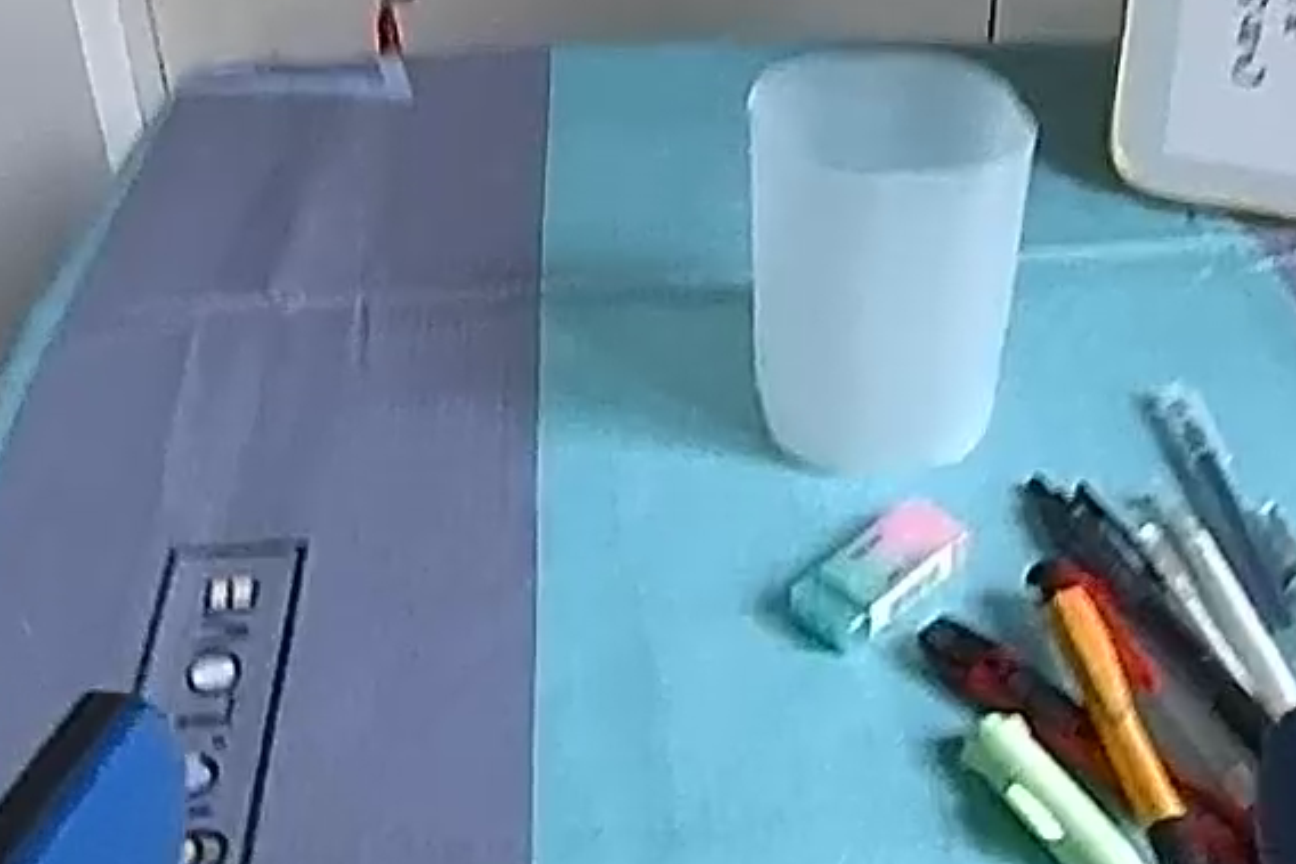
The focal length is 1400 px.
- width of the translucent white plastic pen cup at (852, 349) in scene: 0.07 m
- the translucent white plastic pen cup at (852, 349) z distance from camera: 0.36 m
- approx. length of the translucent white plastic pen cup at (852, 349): 0.11 m
